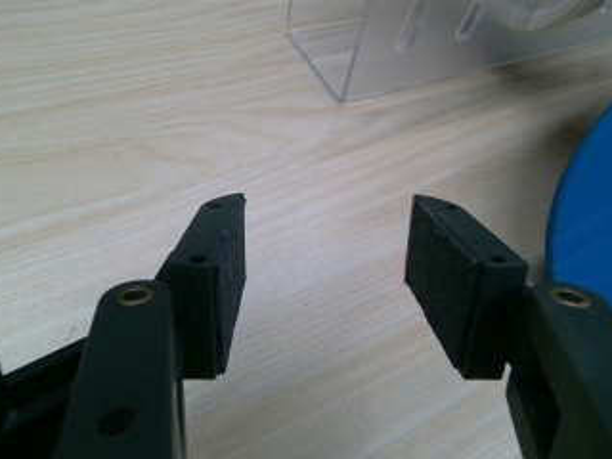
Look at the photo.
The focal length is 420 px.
Question: how far away is the point at column 129, row 209 from the camera in this shot
Give it in millimetres.
Answer: 165

Question: how far away is the point at column 446, row 77 from the point at column 494, row 414
Give it in millimetres.
Answer: 181

Question: What distance is the point at column 509, row 318 from the camera at? Give it in millimetres.
Answer: 78

Question: Of the two, the point at column 90, row 350 and the point at column 494, row 414, which is closest to the camera?
Answer: point at column 90, row 350

Question: How far does the camera sit from the point at column 515, row 341? Give it in millimetres.
Answer: 77

Question: Which would the camera see as farther away: the point at column 446, row 77 or the point at column 530, row 335?
Answer: point at column 446, row 77

